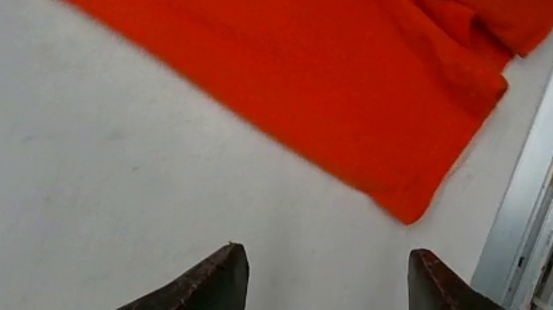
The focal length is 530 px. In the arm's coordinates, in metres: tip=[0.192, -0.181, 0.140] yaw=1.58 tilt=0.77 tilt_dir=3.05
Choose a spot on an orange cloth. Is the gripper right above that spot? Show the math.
Orange cloth: pixel (355, 12)
Going straight down, the gripper lands at: (312, 203)
Gap right in the picture ≈ 0.023 m
Gap up in the picture ≈ 0.097 m
Picture right, in the arm's axes = (cos(yaw), sin(yaw)) = (cos(1.58), sin(1.58)) = (-0.009, 1.000)
Picture up, in the arm's axes = (-sin(yaw), cos(yaw)) = (-1.000, -0.009)
Move = gap right × picture right + gap up × picture up = 0.023 × (-0.009, 1.000) + 0.097 × (-1.000, -0.009) = (-0.097, 0.022) m
Target = tip + move = (0.192, -0.181) + (-0.097, 0.022) = (0.095, -0.159) m
Distance to move = √((-0.097)² + 0.022²) = 0.099 m
Lined up (within 0.02 m)? 0.099 ≥ 0.02, so no
